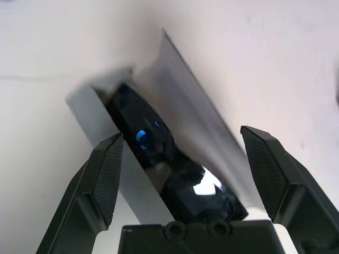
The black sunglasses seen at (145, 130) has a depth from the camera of 14.4 cm.
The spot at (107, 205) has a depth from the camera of 9.2 cm.
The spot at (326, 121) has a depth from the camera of 22.5 cm.
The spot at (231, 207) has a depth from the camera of 15.3 cm.
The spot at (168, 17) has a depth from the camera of 21.2 cm.
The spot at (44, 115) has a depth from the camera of 16.7 cm.
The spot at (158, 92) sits 19.1 cm from the camera.
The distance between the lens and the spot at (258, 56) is 22.5 cm.
